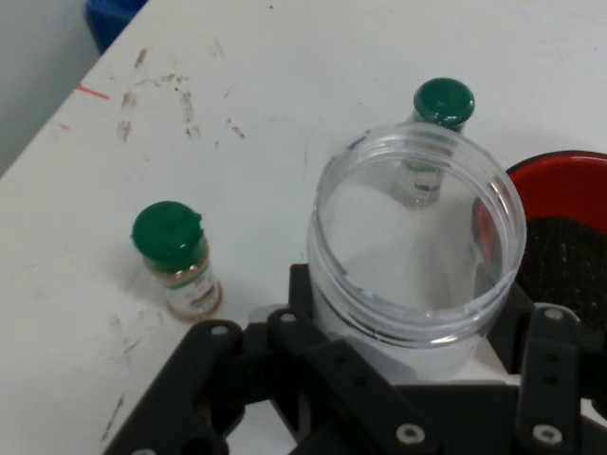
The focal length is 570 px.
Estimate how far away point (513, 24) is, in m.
0.528
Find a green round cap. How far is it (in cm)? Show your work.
Position in the image: (443, 101)
Endpoints: (416, 93), (473, 109)
Apparent size = sqrt((473 - 416)**2 + (109 - 93)**2) = 59 px
Physical size ~ 3.6 cm
Distance from the camera = focal length * physical size / apparent size = 570 * 3.6 / 59 = 34.8 cm
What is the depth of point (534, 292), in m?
0.350
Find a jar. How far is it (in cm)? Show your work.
Position in the image: (169, 237)
Endpoints: (148, 269), (209, 253)
Apparent size = sqrt((209 - 148)**2 + (269 - 253)**2) = 63 px
Physical size ~ 3.4 cm
Distance from the camera = focal length * physical size / apparent size = 570 * 3.4 / 63 = 30.8 cm
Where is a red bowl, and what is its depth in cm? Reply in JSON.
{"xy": [560, 184], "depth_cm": 39.2}
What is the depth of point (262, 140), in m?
0.466
